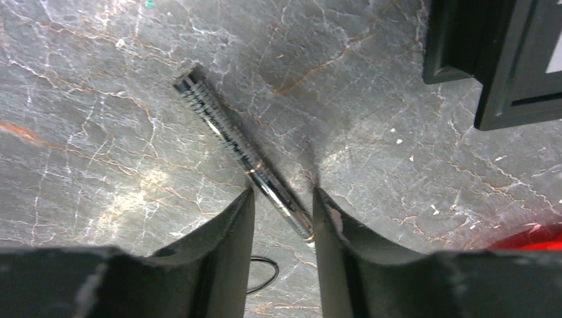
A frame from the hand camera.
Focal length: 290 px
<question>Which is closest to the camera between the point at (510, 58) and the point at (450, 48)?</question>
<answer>point at (510, 58)</answer>
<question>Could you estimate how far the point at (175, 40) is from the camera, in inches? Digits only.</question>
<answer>4.1</answer>
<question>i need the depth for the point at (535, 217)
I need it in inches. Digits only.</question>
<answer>6.8</answer>
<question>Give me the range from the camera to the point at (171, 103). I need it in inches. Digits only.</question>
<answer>4.6</answer>
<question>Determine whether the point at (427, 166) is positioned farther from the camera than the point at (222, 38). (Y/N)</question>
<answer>Y</answer>
